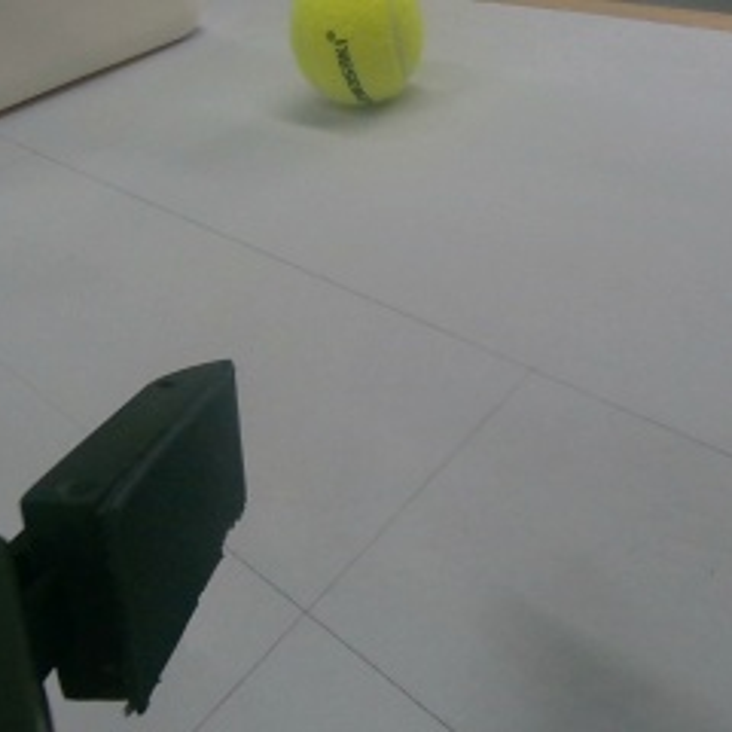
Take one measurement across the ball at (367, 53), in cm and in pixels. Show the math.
Actual span: about 6.3 cm
Edge pixels: (294, 53), (422, 53)
Apparent span = 422 - 294 = 128 px
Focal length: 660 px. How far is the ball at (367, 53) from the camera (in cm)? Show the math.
Depth = focal length * actual span / apparent span = 660 * 6.3 / 128 = 32.5 cm
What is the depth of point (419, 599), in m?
0.148
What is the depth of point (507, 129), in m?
0.313
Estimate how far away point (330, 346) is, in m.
0.212
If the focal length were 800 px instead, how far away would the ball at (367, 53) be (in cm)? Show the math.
Depth = focal length * actual span / apparent span = 800 * 6.3 / 128 = 39.4 cm
